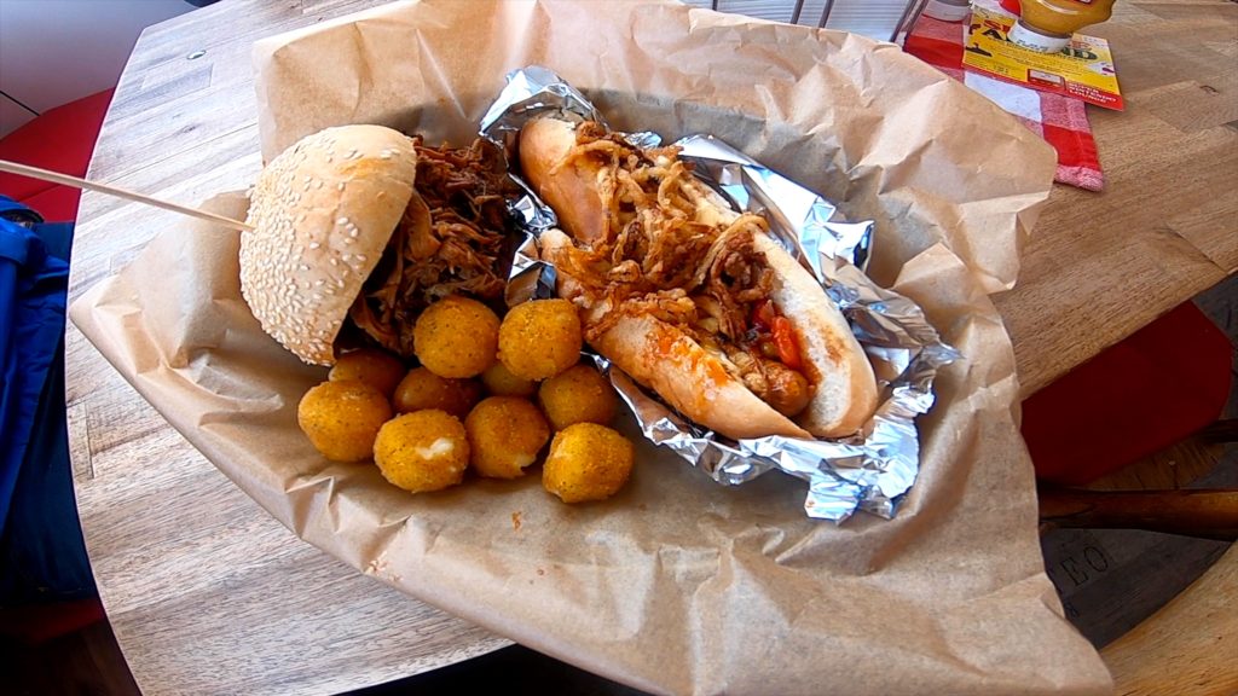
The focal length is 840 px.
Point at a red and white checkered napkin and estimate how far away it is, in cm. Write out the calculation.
Location: (1017, 102)
Edge pixels: (915, 25), (1103, 177)
Size in pixels = √((1103 − 915)² + (177 − 25)²) = 242 px
Physical size ≈ 13.6 cm
Depth = focal length × physical size ÷ size in pixels = 840 × 13.6 ÷ 242 = 47.2 cm
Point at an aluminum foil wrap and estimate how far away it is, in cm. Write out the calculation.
Location: (833, 267)
Edge pixels: (510, 75), (915, 468)
Size in pixels = √((915 − 510)² + (468 − 75)²) = 564 px
Physical size ≈ 23.2 cm
Depth = focal length × physical size ÷ size in pixels = 840 × 23.2 ÷ 564 = 34.6 cm
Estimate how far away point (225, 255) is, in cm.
37.5
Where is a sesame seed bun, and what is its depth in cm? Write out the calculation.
Location: (322, 232)
Edge pixels: (275, 338), (369, 126)
Size in pixels = √((369 − 275)² + (338 − 126)²) = 232 px
Physical size ≈ 9.6 cm
Depth = focal length × physical size ÷ size in pixels = 840 × 9.6 ÷ 232 = 34.8 cm
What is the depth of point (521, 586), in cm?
28.9
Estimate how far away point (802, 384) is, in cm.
33.6
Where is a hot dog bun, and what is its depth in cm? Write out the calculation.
Location: (671, 342)
Edge pixels: (520, 163), (855, 431)
Size in pixels = √((855 − 520)² + (431 − 163)²) = 429 px
Physical size ≈ 17.9 cm
Depth = focal length × physical size ÷ size in pixels = 840 × 17.9 ÷ 429 = 35.0 cm
